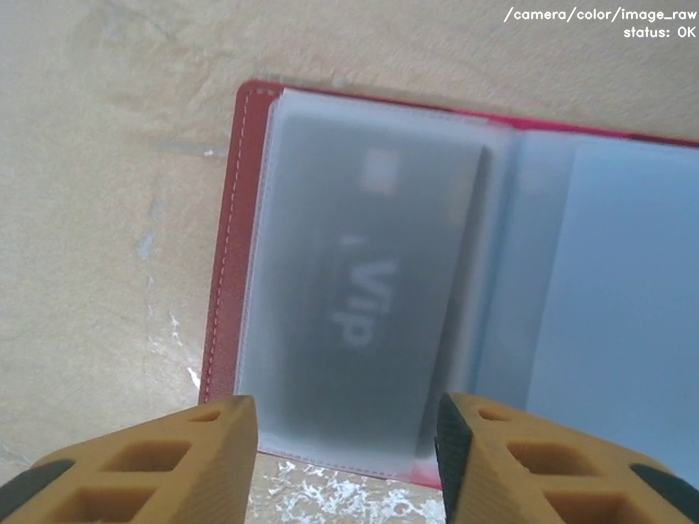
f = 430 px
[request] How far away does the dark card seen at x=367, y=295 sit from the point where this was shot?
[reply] I'd say 11.7 centimetres.
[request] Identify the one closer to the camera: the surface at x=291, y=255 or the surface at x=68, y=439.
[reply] The surface at x=291, y=255 is the nearer one.
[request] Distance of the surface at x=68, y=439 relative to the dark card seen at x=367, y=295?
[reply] About 11.0 centimetres, straight-line.
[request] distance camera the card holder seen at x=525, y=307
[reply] That's 11.5 centimetres.
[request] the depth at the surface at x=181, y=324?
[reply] 13.0 centimetres or so.
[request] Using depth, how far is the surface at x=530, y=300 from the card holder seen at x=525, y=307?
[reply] I'd say 0.2 centimetres.
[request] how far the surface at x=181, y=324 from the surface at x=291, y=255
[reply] My estimate is 4.3 centimetres.
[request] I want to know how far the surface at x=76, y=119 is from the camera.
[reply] That's 13.0 centimetres.
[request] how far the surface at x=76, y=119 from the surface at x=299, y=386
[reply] roughly 10.5 centimetres
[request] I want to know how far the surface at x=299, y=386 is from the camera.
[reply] Roughly 12.1 centimetres from the viewpoint.
